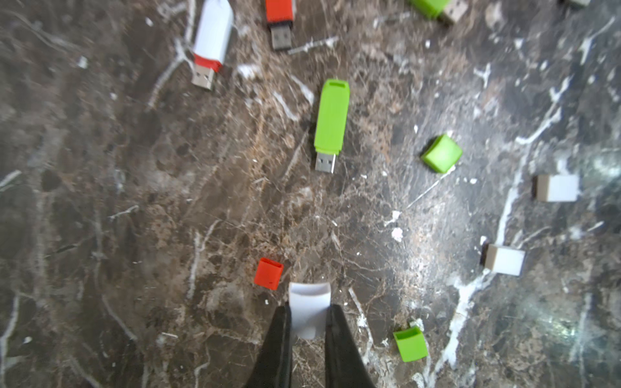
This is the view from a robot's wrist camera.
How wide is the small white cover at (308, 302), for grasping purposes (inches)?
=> Just about 0.6 inches.
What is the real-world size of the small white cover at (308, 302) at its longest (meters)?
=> Maybe 0.023 meters.
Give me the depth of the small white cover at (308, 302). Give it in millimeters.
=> Depth: 89 millimeters.
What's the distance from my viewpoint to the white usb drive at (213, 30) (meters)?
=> It's 0.143 meters away.
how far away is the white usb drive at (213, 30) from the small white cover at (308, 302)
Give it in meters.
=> ~0.165 meters
